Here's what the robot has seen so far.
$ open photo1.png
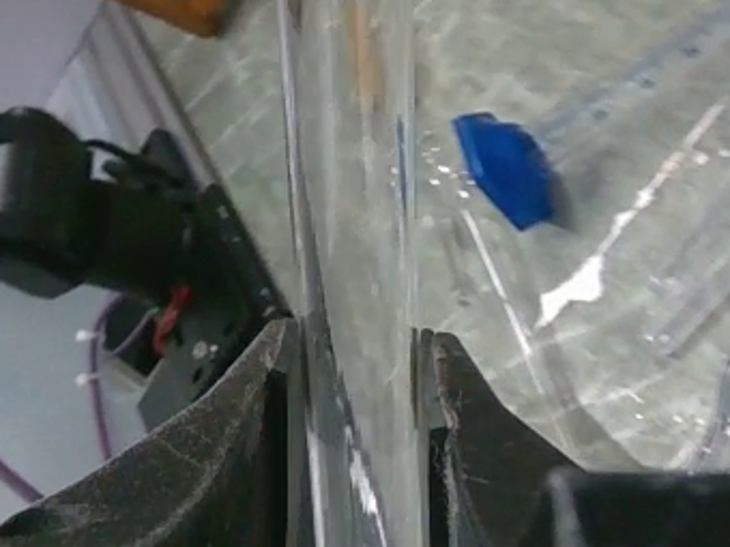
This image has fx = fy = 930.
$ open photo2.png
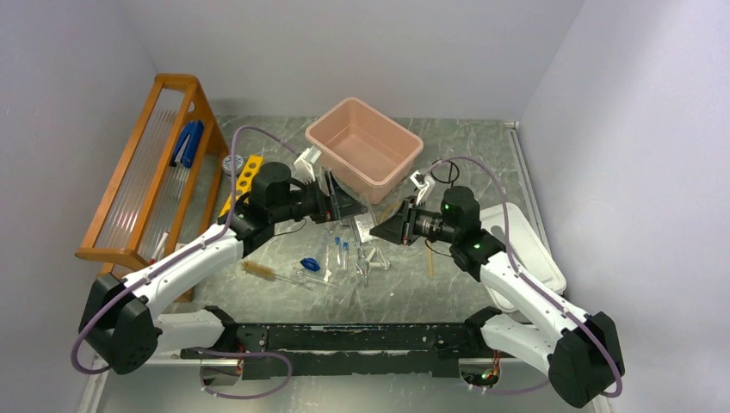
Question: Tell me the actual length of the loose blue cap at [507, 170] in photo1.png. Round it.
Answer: about 0.06 m

